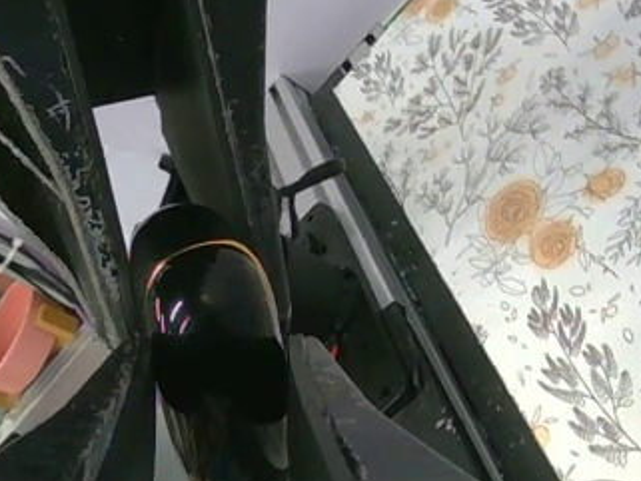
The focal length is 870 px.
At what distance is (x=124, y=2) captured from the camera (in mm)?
191

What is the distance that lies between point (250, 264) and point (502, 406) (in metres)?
0.322

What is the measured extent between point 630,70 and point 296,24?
368 millimetres

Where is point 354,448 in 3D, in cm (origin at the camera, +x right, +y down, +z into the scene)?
(0.3, 2.2, 9.3)

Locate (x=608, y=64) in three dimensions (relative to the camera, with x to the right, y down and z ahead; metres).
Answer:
(0.156, -0.097, 0.495)

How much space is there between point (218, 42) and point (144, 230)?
3.9cm

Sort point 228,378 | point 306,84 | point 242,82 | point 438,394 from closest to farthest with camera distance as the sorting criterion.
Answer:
point 228,378 → point 242,82 → point 438,394 → point 306,84

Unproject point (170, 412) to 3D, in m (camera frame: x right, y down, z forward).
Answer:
(-0.027, 0.030, 0.150)

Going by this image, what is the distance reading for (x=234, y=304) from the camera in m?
0.140

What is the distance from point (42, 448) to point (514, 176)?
443 mm

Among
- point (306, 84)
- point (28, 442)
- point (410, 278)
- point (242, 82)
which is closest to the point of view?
point (28, 442)

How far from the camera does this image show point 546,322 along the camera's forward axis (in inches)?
17.39

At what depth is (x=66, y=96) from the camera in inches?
5.94

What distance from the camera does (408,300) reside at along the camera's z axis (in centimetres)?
52.8

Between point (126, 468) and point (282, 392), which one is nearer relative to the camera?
point (126, 468)

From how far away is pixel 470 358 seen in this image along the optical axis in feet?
1.547

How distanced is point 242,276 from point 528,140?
0.400 m

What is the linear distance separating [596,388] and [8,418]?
2.290ft

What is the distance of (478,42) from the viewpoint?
59.7 centimetres

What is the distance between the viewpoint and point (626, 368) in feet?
1.300

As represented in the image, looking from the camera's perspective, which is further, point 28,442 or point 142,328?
point 142,328

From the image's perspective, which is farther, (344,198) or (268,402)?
(344,198)

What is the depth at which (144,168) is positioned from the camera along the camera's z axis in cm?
72.4
